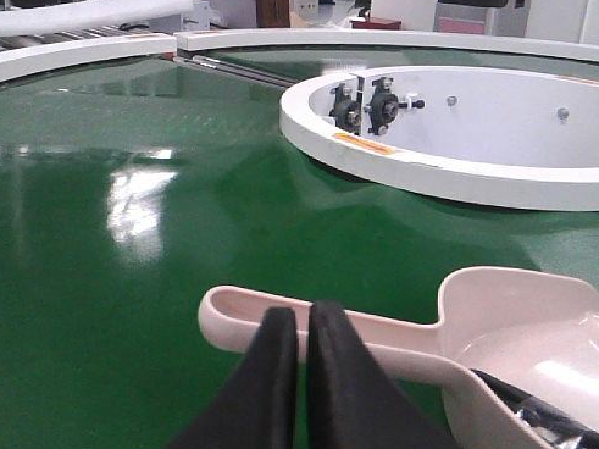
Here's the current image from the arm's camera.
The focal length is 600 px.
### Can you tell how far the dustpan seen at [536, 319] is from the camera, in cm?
approximately 42.5cm

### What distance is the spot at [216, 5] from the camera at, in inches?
approximately 82.1in

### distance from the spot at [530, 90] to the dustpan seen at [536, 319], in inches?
approximately 30.9in

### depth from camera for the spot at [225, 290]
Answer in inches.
approximately 11.2in

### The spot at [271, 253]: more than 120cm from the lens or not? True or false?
false

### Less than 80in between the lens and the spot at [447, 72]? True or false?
true

